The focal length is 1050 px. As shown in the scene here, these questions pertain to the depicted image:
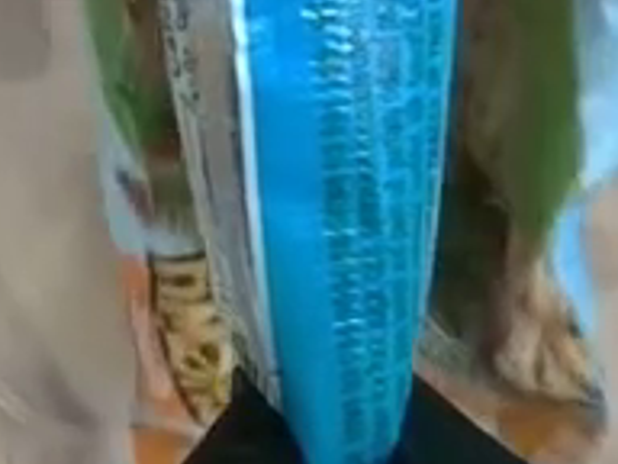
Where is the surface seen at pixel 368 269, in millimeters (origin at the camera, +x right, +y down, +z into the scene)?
(4, 3, 78)

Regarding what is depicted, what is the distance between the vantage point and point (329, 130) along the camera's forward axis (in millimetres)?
73

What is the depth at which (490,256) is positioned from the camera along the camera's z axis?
12.7cm

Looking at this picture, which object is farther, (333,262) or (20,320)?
(20,320)

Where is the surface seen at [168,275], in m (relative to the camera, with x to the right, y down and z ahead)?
(-0.016, 0.005, 0.118)

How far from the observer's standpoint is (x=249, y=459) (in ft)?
0.266

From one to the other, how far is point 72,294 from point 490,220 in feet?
0.232

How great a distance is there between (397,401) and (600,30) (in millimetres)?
53

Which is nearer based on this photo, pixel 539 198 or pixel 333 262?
pixel 333 262

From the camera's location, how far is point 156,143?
0.351 ft

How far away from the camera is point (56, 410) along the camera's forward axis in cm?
17.3

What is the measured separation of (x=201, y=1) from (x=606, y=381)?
13.2cm

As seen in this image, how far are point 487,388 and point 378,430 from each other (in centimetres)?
4.9

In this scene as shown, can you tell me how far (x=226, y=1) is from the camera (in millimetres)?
70

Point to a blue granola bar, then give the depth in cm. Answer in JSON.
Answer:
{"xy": [339, 88], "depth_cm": 7.2}

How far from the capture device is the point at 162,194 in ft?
0.364

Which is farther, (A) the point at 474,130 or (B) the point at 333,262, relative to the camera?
(A) the point at 474,130

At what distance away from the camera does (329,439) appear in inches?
3.26
